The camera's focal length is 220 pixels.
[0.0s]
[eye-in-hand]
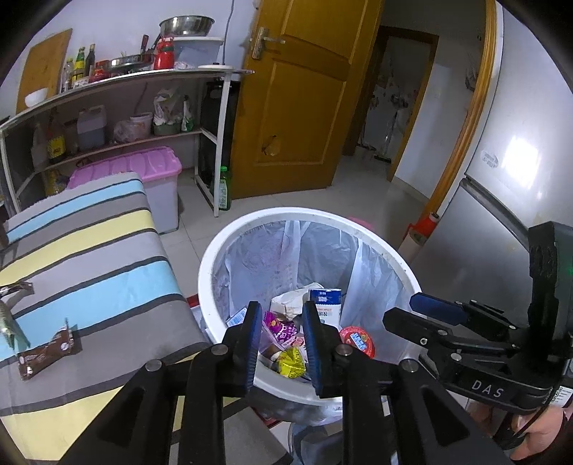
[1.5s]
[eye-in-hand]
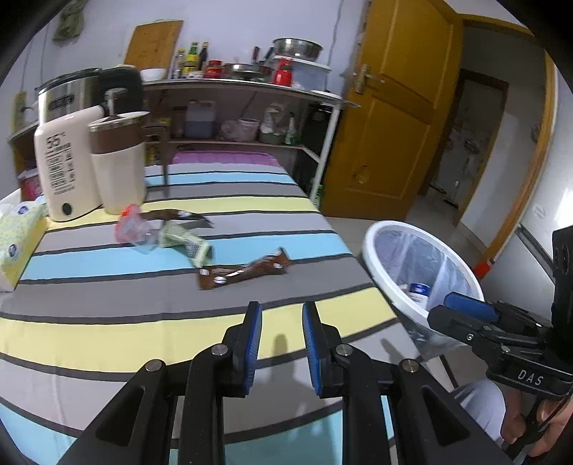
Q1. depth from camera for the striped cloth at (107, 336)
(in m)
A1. 0.128

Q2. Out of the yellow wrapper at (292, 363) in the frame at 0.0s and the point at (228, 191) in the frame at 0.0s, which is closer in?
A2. yellow wrapper at (292, 363) in the frame at 0.0s

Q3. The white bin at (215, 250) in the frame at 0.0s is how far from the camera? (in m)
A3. 0.209

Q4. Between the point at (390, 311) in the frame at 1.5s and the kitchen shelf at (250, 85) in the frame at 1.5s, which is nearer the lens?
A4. point at (390, 311) in the frame at 1.5s

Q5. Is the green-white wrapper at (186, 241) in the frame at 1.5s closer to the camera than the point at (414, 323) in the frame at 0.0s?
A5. no

